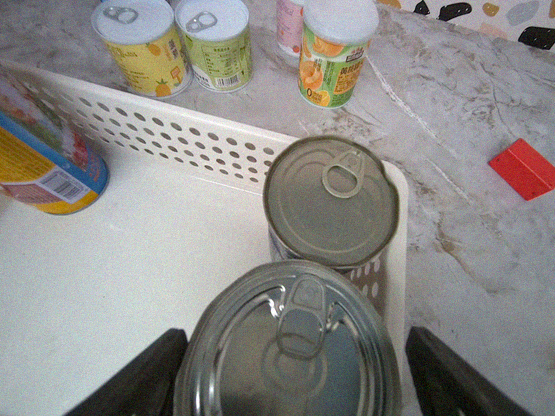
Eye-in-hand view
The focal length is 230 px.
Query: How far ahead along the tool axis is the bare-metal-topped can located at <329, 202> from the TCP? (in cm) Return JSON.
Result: {"answer_cm": 5.0}
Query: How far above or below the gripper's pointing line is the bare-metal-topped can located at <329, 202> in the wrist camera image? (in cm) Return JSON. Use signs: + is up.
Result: {"up_cm": 3.4}
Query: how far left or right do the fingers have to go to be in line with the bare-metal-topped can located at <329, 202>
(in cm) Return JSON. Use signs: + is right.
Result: {"right_cm": 1.5}
